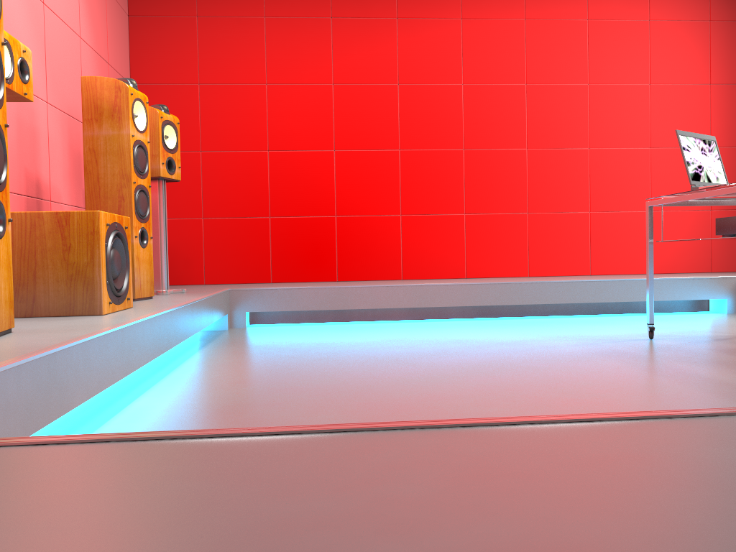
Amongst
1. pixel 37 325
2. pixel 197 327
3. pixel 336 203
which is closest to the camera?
pixel 37 325

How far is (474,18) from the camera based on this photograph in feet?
16.1

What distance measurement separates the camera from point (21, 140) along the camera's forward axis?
116 inches

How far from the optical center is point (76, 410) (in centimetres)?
188

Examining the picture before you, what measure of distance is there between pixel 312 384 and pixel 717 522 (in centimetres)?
183

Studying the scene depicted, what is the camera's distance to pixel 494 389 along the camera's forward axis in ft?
6.67

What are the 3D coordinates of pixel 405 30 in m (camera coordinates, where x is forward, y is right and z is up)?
(4.87, 0.29, 1.87)

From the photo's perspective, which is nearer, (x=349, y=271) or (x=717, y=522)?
(x=717, y=522)

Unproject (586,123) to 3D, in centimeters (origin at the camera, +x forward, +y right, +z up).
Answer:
(500, 172, 120)

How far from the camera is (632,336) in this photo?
3236mm

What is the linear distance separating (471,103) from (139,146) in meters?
2.77

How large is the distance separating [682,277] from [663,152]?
130cm

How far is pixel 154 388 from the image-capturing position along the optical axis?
217cm

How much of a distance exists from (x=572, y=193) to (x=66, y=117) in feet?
11.8

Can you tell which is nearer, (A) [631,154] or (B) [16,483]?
(B) [16,483]

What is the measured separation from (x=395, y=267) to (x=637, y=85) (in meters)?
2.39

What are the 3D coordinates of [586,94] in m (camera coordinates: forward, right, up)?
(4.99, 1.71, 1.42)

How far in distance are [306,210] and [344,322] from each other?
3.42 ft

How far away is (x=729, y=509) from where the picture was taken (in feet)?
1.45

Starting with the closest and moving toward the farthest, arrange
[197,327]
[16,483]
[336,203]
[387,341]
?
1. [16,483]
2. [197,327]
3. [387,341]
4. [336,203]

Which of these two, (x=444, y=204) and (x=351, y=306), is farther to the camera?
(x=444, y=204)

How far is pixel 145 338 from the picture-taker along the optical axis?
6.76 feet

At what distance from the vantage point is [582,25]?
16.3ft
